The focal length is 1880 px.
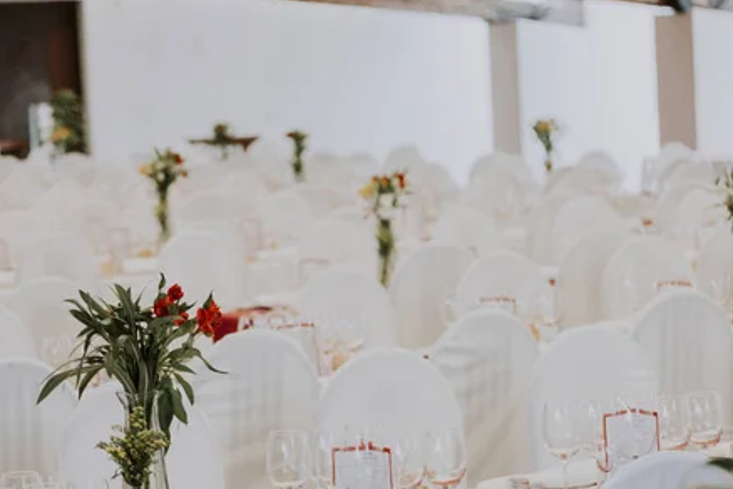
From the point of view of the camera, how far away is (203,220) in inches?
443

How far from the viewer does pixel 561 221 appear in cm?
1041

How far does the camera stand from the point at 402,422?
16.2 feet

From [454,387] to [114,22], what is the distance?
1733 cm

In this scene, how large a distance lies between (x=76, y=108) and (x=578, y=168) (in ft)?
24.3

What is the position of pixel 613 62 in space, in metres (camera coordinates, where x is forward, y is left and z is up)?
(20.25, -2.65, 1.95)

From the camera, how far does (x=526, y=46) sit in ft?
70.1

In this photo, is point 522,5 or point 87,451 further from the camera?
point 522,5

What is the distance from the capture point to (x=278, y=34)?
22915mm

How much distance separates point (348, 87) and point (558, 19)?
3.62 m

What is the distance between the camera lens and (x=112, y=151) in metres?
22.4

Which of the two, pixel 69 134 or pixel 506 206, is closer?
pixel 506 206

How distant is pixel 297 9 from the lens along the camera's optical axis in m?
22.9

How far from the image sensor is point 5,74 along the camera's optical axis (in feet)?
75.7

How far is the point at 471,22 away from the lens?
23356 mm

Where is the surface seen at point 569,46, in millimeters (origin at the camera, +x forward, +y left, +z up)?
(20905, -2252, 2196)

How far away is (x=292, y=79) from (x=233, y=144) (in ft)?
14.2

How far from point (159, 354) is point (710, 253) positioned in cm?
505

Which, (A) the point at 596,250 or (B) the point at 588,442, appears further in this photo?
(A) the point at 596,250

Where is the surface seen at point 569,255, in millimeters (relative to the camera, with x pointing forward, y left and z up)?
(8561, -924, -50)

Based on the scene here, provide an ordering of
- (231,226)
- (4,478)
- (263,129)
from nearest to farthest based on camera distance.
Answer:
(4,478) → (231,226) → (263,129)

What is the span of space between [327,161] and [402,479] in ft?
41.2

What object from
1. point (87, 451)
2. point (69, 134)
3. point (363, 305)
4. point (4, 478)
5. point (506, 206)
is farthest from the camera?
point (69, 134)
